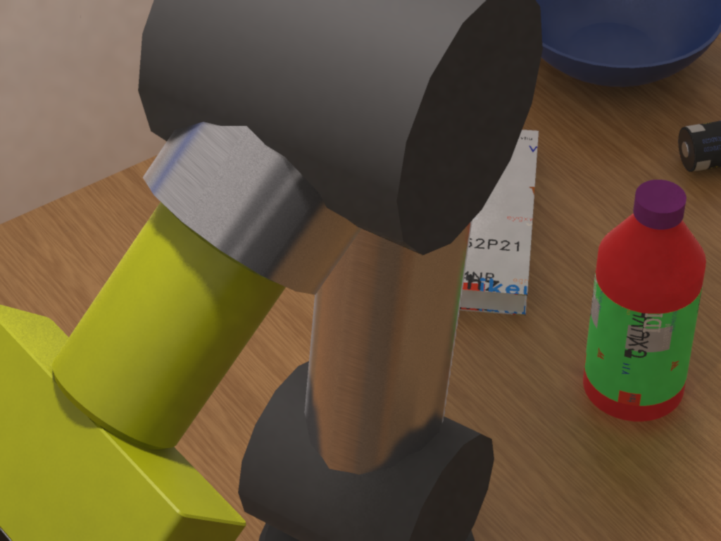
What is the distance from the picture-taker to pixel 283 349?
1266 millimetres

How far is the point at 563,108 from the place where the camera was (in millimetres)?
1448

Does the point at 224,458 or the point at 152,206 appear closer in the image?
the point at 224,458

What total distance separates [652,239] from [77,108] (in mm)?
626

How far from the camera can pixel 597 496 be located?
46.31 inches

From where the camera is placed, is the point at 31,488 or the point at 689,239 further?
the point at 689,239

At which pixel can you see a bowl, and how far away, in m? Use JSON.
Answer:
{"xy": [627, 37], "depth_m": 1.506}

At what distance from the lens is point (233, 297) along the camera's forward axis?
662 millimetres

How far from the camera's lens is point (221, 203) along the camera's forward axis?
2.114 ft

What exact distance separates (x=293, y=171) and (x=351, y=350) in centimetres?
33.1

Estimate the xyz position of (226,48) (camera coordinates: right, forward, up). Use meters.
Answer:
(-0.044, 0.636, 0.073)

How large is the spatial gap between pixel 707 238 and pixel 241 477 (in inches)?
17.82

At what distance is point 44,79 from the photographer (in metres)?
1.56

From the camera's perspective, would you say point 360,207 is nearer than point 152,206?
Yes

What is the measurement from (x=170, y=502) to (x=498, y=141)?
0.557 ft

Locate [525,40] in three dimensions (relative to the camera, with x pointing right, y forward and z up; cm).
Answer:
(5.7, 66.2, 7.9)

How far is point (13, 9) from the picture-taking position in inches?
58.88

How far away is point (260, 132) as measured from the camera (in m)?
0.64
